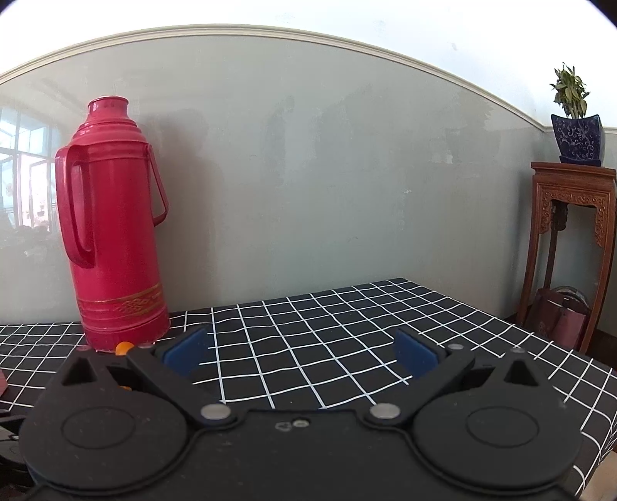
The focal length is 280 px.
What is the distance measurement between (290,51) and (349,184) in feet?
1.00

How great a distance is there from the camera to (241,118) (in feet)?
1.51

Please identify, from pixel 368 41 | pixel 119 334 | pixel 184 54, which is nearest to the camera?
pixel 119 334

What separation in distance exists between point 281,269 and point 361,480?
0.50 meters

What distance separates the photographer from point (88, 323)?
0.31 metres

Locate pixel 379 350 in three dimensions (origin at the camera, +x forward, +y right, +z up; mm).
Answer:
(341, 99, -111)

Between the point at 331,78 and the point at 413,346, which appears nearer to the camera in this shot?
the point at 413,346

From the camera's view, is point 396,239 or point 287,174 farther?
point 396,239

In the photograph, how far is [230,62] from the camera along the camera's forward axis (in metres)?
0.43

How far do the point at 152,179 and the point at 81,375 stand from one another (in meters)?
0.40

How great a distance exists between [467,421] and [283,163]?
1.661 ft

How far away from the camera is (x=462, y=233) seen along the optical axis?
692mm

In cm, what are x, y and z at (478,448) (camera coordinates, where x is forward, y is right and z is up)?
(3.9, 3.4, -3.6)

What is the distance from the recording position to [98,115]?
0.28 m

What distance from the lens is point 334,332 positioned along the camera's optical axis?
393mm

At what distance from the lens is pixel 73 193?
25.7cm

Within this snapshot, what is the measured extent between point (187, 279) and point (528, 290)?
94.8 centimetres

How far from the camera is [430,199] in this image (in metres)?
0.63

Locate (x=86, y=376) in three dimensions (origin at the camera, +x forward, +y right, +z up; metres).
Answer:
(0.067, -0.068, -0.037)

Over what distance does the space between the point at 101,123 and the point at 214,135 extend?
210 millimetres

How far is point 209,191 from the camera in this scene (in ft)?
1.53

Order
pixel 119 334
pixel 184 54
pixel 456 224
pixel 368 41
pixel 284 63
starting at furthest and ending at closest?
pixel 456 224 → pixel 368 41 → pixel 284 63 → pixel 184 54 → pixel 119 334
